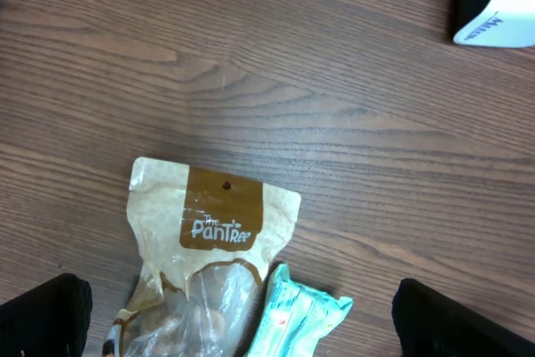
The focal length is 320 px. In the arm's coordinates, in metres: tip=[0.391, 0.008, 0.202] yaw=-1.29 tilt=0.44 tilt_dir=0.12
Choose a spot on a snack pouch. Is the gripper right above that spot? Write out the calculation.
Snack pouch: at (212, 218)
Spot straight below the gripper: (222, 218)
Offset right in the picture: about -0.008 m
Offset up in the picture: about 0.000 m
Picture right, in the arm's axes = (cos(yaw), sin(yaw)) = (cos(-1.29), sin(-1.29)) = (0.277, -0.961)
Picture up, in the arm's axes = (-sin(yaw), cos(yaw)) = (0.961, 0.277)
Move = offset right * picture right + offset up * picture up = -0.008 * (0.277, -0.961) + 0.000 * (0.961, 0.277) = (-0.002, 0.008) m
New position = tip + move = (0.391, 0.008) + (-0.002, 0.008) = (0.389, 0.016) m
Length of the move = sqrt((-0.002)^2 + 0.008^2) = 0.008 m
Lined up (within 0.02 m)? 0.008 < 0.02, so yes
